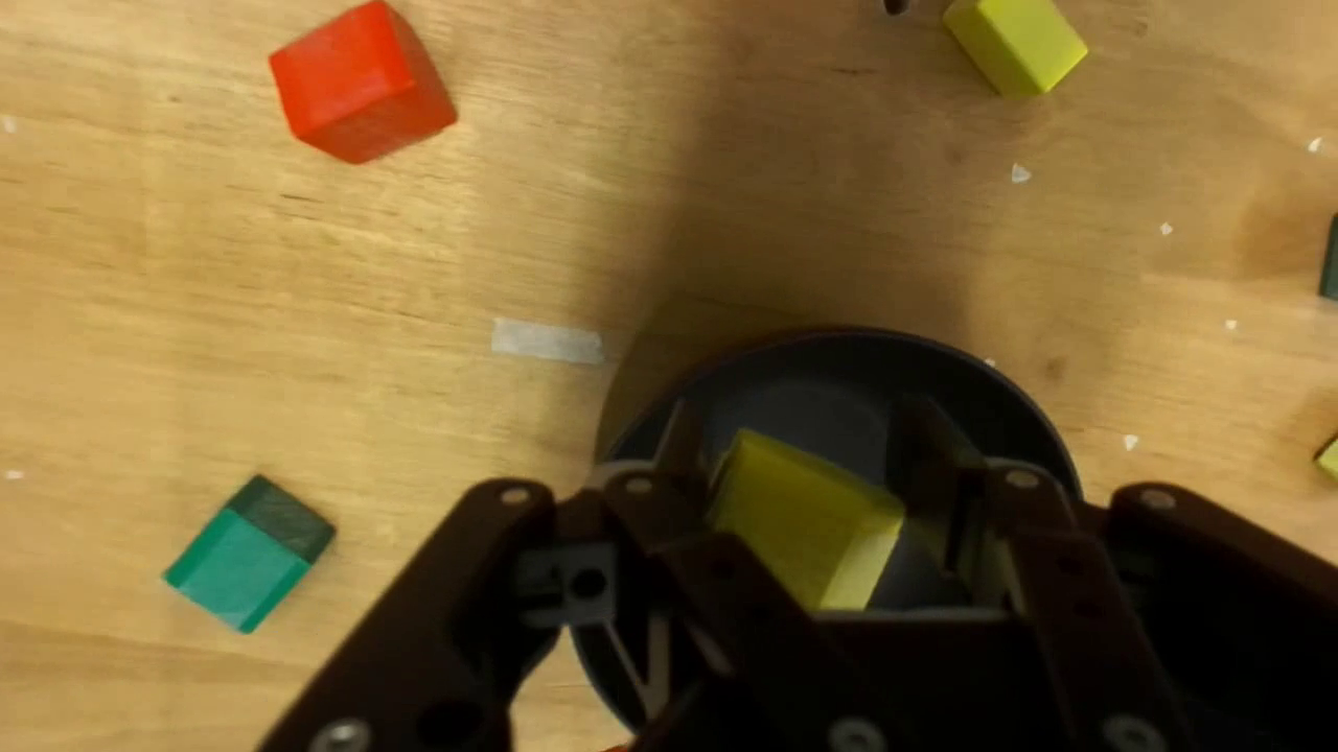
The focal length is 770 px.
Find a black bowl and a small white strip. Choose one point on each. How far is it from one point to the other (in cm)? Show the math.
Black bowl: pixel (983, 393), depth ≈ 24.4 cm
Small white strip: pixel (549, 343), depth ≈ 28.8 cm
Difference across the image ≈ 14.6 cm
Depth difference = 28.8 - 24.4 = 4.4 cm
Distance = √(difference across the image² + depth difference²) = √(14.6² + 4.4²) = 15.2 cm
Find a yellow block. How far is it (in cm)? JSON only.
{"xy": [806, 523], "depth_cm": 15.3}
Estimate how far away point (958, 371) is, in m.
0.238
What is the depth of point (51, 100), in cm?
25.4
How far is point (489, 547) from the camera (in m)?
0.105
